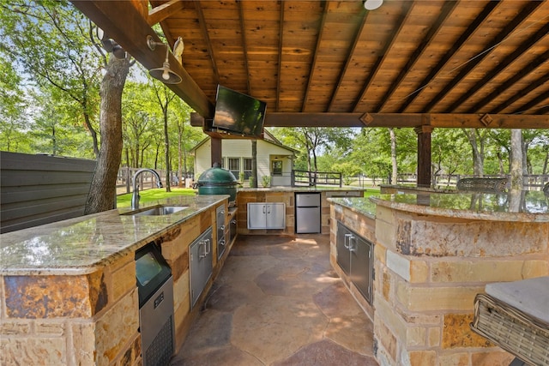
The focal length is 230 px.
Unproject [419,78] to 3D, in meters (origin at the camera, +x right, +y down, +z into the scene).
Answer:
(2.54, -1.83, 4.08)

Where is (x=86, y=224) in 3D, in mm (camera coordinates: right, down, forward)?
(-1292, 282, 1602)

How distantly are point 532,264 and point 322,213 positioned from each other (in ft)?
13.7

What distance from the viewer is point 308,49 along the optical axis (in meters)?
3.39

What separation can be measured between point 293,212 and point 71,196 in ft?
15.8

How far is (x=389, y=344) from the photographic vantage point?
158 cm

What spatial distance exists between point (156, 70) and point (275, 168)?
45.6 feet

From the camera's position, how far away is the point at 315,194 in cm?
547

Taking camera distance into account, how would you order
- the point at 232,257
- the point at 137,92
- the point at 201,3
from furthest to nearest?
1. the point at 137,92
2. the point at 232,257
3. the point at 201,3

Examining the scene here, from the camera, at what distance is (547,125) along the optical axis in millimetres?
5473

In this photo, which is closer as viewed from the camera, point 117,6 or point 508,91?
point 117,6

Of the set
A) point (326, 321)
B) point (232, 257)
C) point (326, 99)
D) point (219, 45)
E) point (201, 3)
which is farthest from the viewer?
point (326, 99)

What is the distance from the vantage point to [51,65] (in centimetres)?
676

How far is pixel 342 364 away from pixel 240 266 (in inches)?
83.5

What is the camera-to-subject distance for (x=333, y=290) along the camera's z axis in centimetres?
281

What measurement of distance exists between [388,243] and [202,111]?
378cm

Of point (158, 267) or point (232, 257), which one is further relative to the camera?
point (232, 257)

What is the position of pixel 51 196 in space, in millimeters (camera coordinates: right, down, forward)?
(-4154, 255, 4340)

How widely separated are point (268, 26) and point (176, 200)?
8.29 feet

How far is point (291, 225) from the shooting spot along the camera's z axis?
18.2 feet

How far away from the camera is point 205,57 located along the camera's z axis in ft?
11.4

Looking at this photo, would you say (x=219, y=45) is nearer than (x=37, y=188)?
Yes

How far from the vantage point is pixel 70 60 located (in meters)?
6.98
